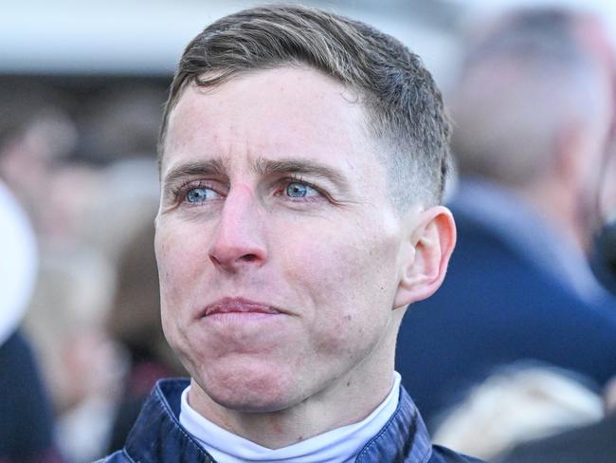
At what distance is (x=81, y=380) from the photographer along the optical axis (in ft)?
17.5

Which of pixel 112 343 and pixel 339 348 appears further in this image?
pixel 112 343

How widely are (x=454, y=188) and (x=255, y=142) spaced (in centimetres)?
147

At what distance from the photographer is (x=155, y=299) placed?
171 inches

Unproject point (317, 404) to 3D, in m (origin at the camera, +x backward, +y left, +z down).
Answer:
(-2.47, -0.02, 0.34)

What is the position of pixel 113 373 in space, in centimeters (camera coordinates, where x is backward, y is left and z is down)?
(-517, 80, 58)

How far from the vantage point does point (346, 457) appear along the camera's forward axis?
2.47 metres

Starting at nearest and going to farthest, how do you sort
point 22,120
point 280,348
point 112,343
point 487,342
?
point 280,348 → point 487,342 → point 112,343 → point 22,120

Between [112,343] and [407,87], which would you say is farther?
[112,343]

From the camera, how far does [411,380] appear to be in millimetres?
3506

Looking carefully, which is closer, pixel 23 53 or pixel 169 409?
pixel 169 409

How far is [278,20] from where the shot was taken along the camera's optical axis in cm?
261

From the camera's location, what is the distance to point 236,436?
2.46 m

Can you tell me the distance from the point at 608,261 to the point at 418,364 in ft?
3.97

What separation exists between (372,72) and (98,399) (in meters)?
3.20

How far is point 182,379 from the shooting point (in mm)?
2777

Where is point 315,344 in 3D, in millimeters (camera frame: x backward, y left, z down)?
(-2381, -13, 215)

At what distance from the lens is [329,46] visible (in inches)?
99.3

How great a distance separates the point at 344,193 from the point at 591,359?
123 centimetres

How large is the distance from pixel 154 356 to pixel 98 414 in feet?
3.83

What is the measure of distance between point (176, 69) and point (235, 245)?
1.88 feet

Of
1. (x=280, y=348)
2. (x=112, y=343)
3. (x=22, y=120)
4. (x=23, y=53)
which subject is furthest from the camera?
(x=23, y=53)

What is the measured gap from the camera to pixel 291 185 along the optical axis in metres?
2.43
